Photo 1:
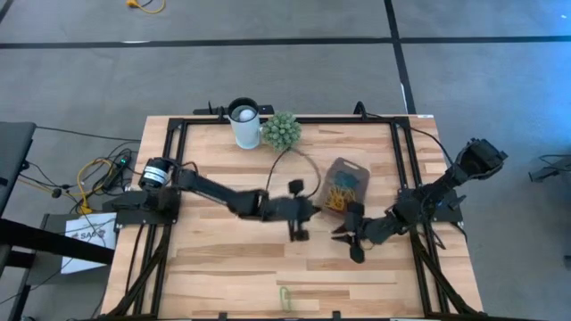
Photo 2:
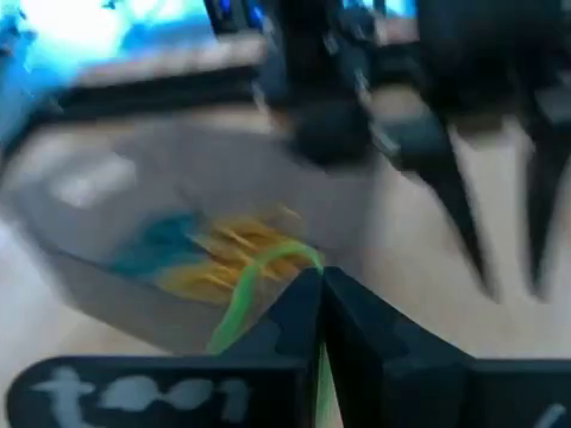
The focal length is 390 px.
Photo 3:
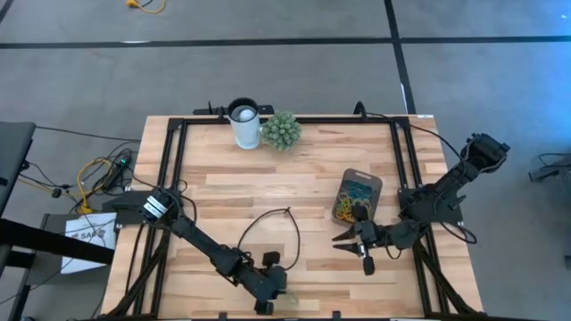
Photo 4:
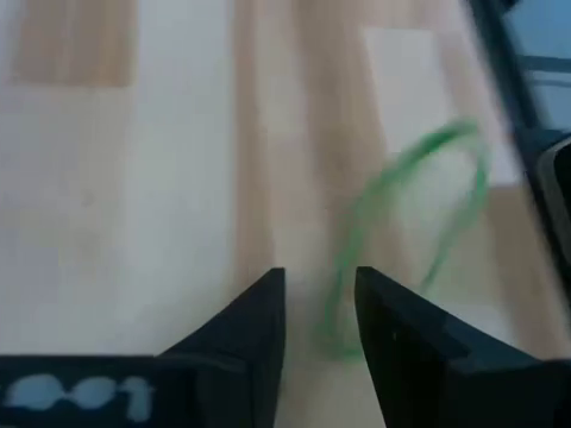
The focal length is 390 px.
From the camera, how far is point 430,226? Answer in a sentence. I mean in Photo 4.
I'd say 123 mm.
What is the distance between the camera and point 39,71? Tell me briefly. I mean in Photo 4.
125 mm, roughly.
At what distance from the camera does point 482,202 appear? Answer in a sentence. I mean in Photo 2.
I'd say 275 mm.
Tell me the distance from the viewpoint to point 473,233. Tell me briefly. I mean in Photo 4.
124 mm.
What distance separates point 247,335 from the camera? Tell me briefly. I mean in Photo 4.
Looks like 67 mm.
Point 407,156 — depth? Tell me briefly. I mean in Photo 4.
Maybe 132 mm.
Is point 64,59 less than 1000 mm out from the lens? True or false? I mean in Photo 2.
False
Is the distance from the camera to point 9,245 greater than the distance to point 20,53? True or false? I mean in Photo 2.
False
